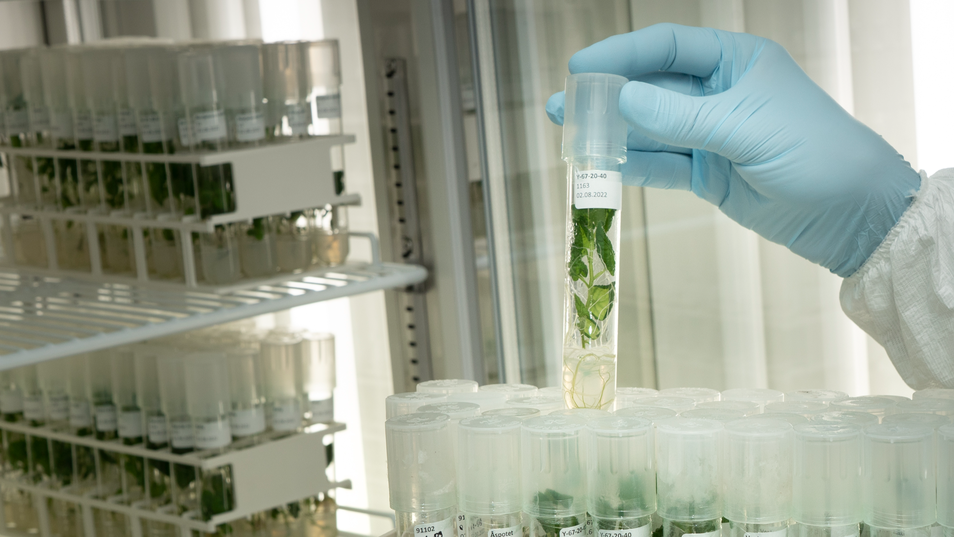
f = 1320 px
Query: Depth check: is the blue nitrile glove in front of the clear plastic cap on tube near x=621, y=467 from the camera's point of view? True or false?
Result: false
Query: Between pixel x=721, y=304 and the glass test tube near x=591, y=230, which is nearer the lens? Reply in plain English.
Result: That would be the glass test tube near x=591, y=230.
Query: For pixel x=752, y=352 and pixel x=751, y=439, whose distance to the camera is larger? Reply in plain English.
Result: Pixel x=752, y=352 is further.
Query: What is the depth value of pixel x=908, y=7? Reply in plain English.
Result: That's 0.748 m.
Query: Length of the straight line joining the blue nitrile glove near x=753, y=138 and pixel x=908, y=7? Reply in plain English.
Result: That's roughly 0.171 m.
Query: So how far is the glass test tube near x=591, y=230 from the clear plastic cap on tube near x=621, y=467? Reply in plain English.
Result: ~0.108 m
